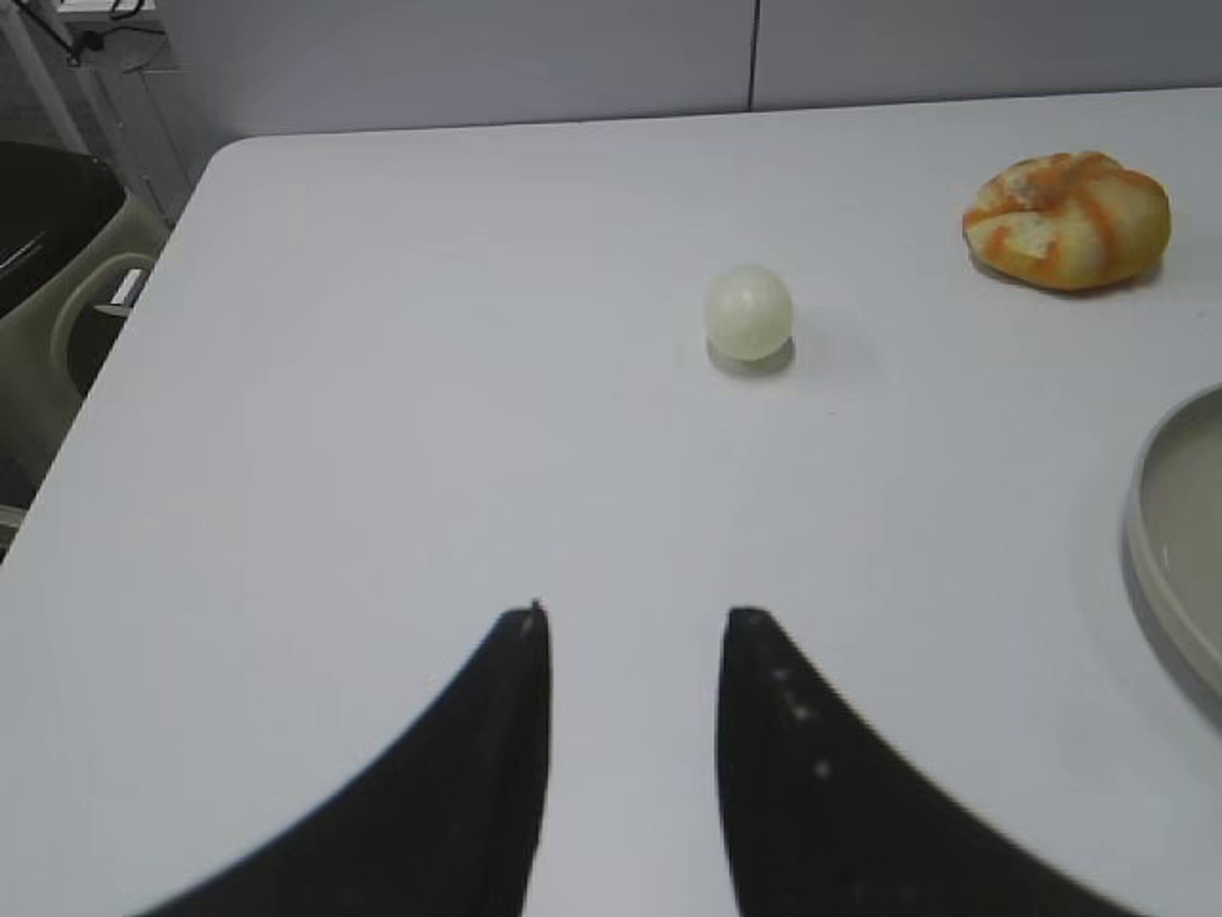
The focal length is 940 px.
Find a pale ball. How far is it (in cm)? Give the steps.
Position in the image: (749, 312)
Opposite edges: (749, 266), (749, 365)
Size in the image = 365 − 266 = 99 px
Actual size ≈ 4.8 cm
Distance from the camera = focal length × actual size / size in the image = 940 × 4.8 / 99 = 45.6 cm
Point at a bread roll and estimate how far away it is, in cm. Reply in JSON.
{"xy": [1064, 218], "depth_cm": 48.3}
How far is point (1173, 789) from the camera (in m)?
0.32
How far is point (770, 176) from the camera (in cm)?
59.4
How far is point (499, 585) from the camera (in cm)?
39.7
